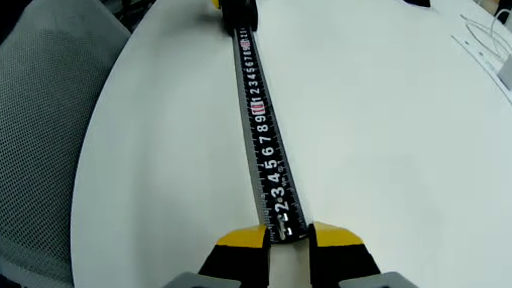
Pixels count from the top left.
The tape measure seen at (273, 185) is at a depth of 13.2 cm.
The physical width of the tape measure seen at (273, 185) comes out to 2.6 cm.
